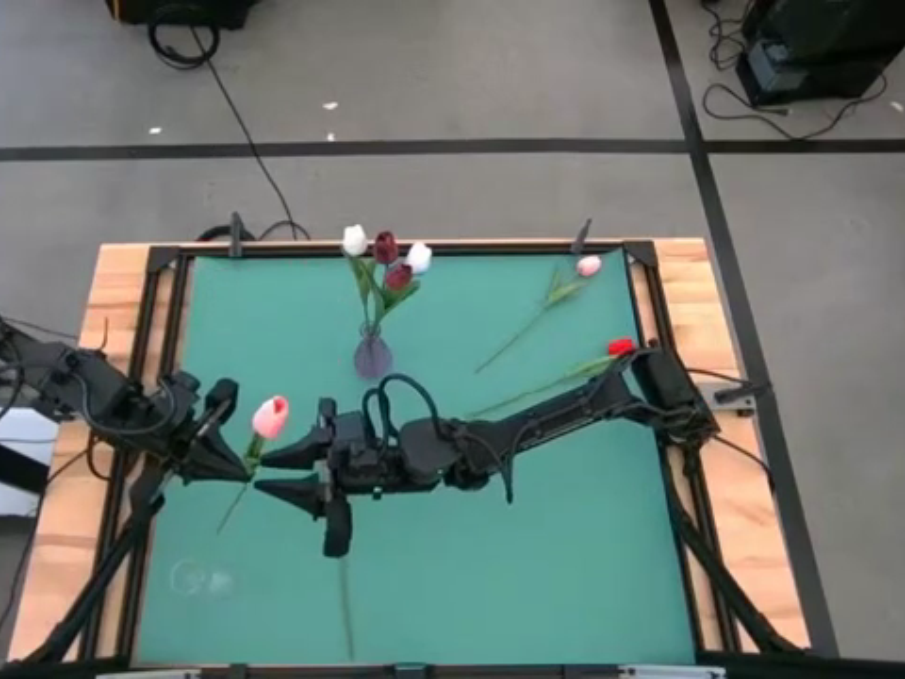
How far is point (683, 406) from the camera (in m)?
0.686
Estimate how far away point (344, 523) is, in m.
0.608
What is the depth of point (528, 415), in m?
0.696
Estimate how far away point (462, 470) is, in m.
0.674
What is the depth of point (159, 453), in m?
0.686
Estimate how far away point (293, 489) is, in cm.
64.9
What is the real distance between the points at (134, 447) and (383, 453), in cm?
29.6
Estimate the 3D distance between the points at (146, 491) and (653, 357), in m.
0.584
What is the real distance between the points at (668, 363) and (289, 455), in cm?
45.1
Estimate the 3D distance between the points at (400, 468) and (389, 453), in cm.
2.1
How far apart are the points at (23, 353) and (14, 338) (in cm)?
2.6
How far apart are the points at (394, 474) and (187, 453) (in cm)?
23.5
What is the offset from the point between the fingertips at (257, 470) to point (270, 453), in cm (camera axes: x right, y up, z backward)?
1.2, 1.7, -1.1
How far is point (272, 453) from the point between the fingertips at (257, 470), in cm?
2.5
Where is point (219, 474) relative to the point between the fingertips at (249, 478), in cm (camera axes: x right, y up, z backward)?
-3.3, 0.6, 0.7
